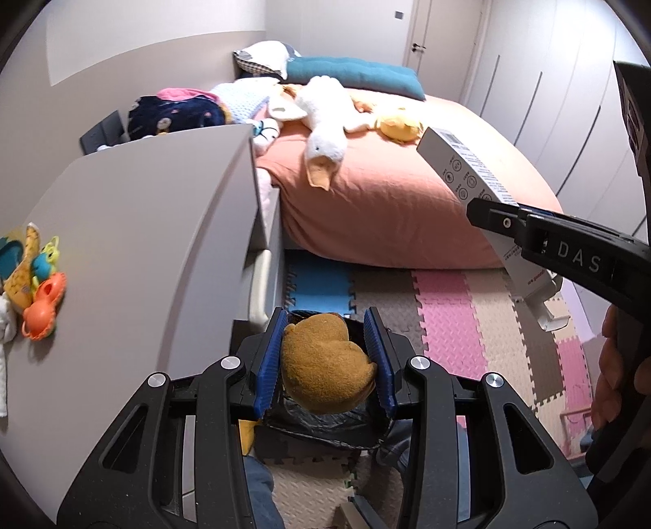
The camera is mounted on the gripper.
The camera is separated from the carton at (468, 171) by 13.8 cm.
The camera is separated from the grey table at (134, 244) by 18.9 cm.
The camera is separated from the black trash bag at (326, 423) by 67.9 cm.
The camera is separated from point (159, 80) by 58.3 cm.
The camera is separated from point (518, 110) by 160.3 cm.
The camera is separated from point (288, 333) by 10.2 cm.
